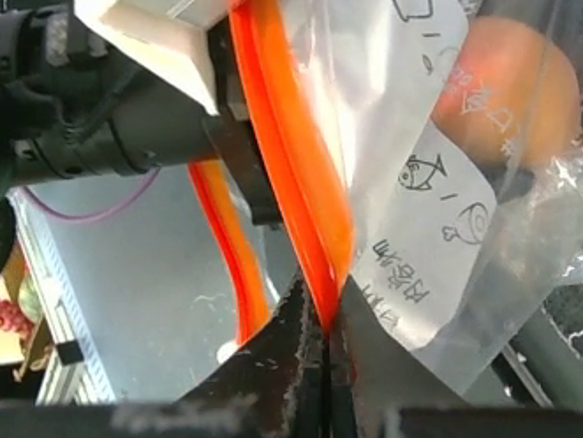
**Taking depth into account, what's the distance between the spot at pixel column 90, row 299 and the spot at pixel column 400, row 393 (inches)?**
28.8 inches

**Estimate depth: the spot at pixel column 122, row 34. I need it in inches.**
5.6 inches

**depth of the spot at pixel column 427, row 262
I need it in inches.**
6.2 inches

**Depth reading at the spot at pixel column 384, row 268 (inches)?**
6.0 inches

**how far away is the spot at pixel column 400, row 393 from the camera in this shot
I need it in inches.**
3.2 inches

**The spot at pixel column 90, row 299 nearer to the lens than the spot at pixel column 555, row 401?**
No

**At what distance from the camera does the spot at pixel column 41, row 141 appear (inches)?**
8.3 inches

